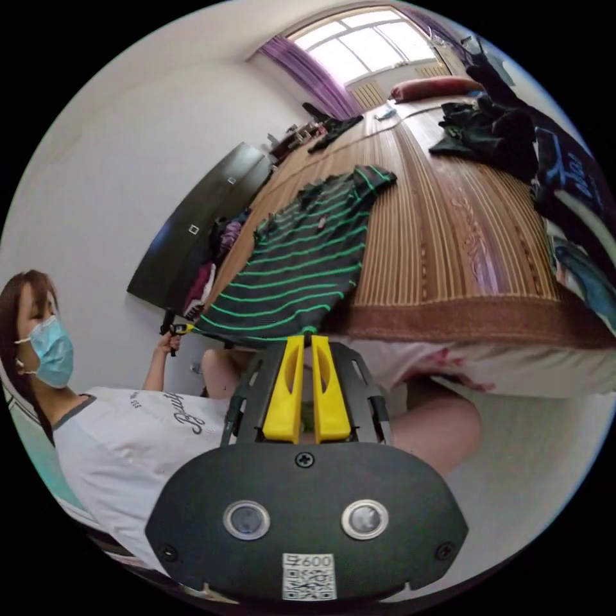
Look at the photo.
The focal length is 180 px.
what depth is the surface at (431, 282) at Approx. 26.4 centimeters
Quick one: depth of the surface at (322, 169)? Approx. 82.3 centimeters
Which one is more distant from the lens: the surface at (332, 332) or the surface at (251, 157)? The surface at (251, 157)
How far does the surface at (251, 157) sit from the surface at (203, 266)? Approx. 178.3 centimeters
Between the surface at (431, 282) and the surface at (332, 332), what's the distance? Approx. 21.8 centimeters
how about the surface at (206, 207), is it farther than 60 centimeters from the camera Yep
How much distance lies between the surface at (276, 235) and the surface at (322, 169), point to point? Approx. 50.3 centimeters
